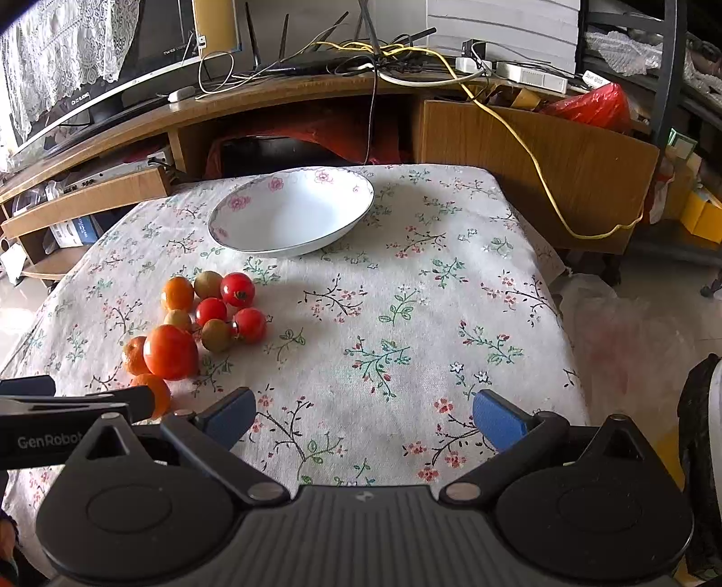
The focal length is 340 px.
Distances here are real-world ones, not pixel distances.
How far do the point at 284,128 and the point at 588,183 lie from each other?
1.696ft

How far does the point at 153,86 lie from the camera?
0.631m

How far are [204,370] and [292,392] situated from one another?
7.7cm

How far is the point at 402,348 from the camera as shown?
0.240m

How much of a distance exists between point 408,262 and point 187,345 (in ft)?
0.665

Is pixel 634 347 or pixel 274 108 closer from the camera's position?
pixel 634 347

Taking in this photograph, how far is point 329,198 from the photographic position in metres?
0.384

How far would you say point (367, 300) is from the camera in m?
0.279

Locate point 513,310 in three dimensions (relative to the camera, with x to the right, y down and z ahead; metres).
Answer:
(0.120, -0.003, 0.251)

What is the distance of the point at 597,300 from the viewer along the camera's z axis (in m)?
0.531

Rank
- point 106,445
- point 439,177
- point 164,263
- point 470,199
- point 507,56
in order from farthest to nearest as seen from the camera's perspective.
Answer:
point 507,56 → point 439,177 → point 470,199 → point 164,263 → point 106,445

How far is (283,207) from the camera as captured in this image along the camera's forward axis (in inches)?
15.21

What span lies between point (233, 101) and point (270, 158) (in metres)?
0.158

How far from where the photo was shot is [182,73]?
2.132ft

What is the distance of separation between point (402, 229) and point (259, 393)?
221 mm

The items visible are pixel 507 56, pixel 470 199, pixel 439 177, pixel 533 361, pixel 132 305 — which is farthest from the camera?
pixel 507 56

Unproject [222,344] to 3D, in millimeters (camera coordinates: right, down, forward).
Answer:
(-109, 24, 242)

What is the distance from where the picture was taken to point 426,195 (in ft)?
1.290

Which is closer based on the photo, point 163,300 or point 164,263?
point 163,300

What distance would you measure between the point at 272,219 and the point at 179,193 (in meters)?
0.239

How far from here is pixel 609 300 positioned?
511mm

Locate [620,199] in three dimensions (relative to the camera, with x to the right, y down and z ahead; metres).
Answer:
(0.452, -0.200, 0.438)

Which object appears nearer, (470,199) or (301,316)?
(301,316)
